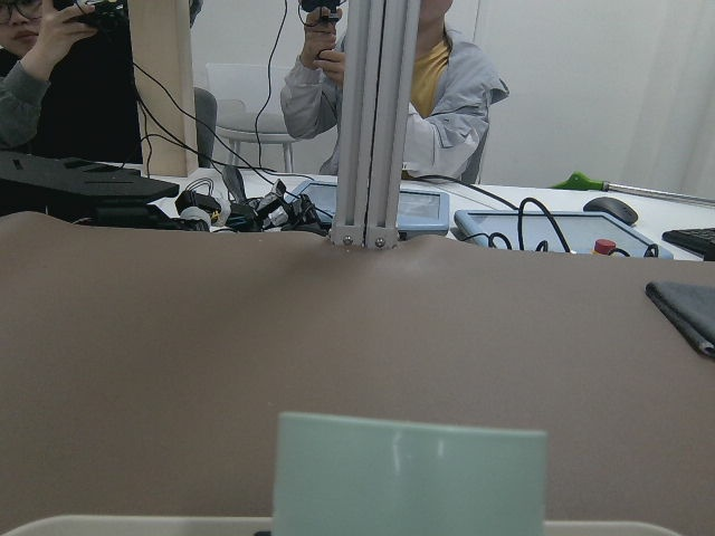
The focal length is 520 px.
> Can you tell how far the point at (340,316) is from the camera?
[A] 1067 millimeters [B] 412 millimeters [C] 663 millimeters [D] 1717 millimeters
[B]
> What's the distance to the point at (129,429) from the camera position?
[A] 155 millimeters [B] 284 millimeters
[B]
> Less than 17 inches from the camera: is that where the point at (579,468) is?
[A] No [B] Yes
[B]
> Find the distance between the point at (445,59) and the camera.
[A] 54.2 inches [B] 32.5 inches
[A]
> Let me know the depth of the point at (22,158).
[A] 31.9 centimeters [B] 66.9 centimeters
[B]
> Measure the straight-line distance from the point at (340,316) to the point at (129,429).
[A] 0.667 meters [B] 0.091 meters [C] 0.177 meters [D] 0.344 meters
[C]
